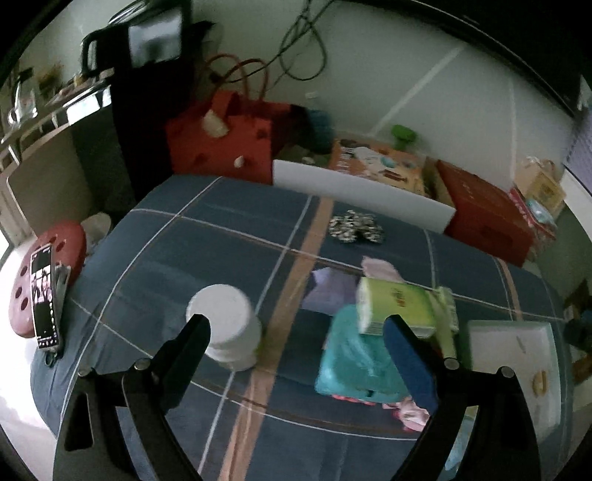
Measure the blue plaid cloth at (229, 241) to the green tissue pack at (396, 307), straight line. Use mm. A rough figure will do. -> approximately 251 mm
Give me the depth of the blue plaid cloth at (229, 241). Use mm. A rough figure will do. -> approximately 329 mm
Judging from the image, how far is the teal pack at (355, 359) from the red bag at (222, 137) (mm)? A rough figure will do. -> approximately 494 mm
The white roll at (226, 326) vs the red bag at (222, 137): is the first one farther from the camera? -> no
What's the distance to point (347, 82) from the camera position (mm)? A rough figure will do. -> approximately 511 mm
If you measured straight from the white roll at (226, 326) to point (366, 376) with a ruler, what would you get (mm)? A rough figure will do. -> approximately 111 mm
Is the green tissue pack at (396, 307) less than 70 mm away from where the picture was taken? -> no
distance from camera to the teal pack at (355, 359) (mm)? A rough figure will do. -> approximately 156 mm
